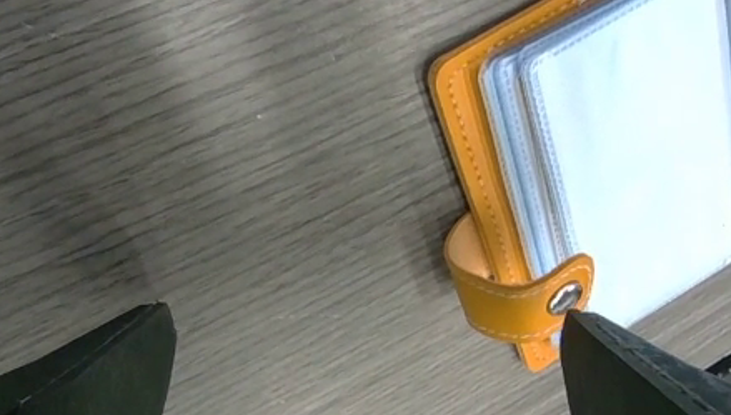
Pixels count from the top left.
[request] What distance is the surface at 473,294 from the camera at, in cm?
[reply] About 16.7 cm
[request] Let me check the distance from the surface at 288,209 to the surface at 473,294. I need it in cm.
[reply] About 4.7 cm
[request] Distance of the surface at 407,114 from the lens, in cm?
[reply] About 16.4 cm
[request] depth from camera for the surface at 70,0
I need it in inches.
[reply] About 5.0 in
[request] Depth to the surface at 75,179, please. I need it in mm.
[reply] About 139 mm
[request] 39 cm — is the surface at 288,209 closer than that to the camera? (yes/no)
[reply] Yes
